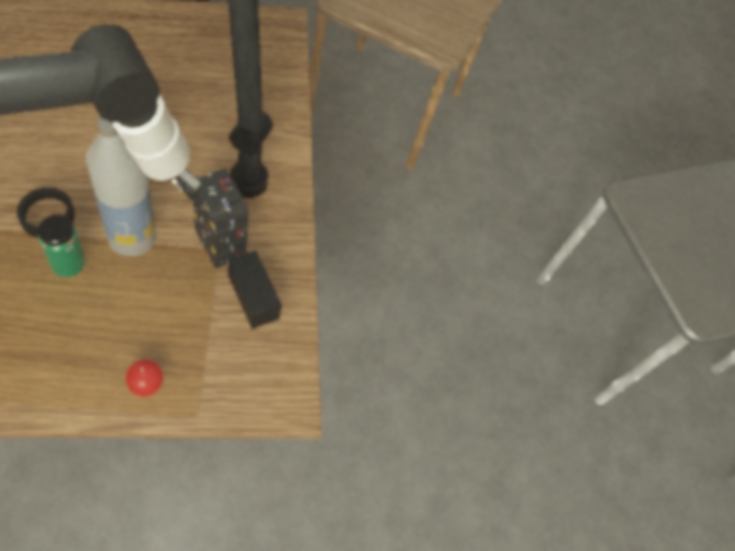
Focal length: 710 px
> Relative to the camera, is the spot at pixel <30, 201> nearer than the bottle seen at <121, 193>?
No
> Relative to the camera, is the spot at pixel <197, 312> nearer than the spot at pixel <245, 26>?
No
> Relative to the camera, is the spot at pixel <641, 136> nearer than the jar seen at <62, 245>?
No
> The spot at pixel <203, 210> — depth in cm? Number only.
117
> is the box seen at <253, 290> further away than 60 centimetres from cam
Yes
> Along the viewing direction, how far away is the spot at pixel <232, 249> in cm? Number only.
124
